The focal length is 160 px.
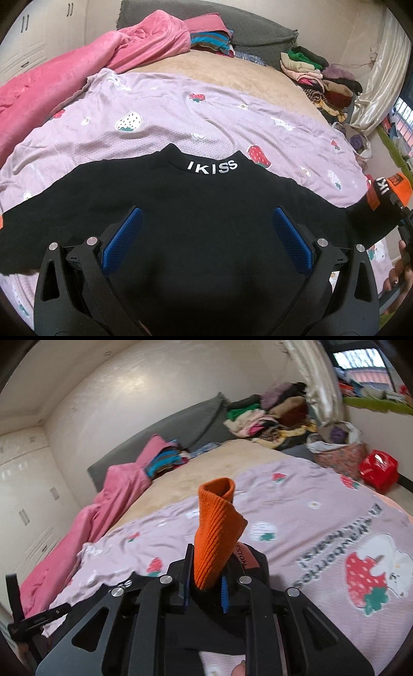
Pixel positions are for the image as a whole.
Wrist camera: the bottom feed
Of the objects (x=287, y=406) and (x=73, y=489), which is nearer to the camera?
(x=287, y=406)

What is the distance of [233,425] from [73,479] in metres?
2.706

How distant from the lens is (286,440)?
48.78 inches

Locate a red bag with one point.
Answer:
[378, 469]

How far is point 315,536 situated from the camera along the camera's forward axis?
239mm

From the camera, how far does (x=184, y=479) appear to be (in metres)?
1.060

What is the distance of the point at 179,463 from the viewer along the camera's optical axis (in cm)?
156.9

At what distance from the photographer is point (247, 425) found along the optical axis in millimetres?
1314

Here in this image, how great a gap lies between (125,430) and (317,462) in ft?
7.741

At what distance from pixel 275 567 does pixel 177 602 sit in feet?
0.747

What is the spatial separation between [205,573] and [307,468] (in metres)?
0.512

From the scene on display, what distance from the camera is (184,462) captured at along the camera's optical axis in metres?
1.570

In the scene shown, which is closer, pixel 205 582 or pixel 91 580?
pixel 205 582

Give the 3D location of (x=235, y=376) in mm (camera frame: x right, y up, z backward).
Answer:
(417, 1837, -1588)

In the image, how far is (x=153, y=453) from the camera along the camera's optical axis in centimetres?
157.4

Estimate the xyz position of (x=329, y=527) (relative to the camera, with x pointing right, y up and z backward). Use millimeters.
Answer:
(239, -34, -235)

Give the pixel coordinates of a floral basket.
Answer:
[341, 456]

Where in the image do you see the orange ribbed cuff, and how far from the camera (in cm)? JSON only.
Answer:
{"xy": [217, 526], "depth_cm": 7.4}

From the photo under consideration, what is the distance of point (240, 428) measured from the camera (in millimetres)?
1379
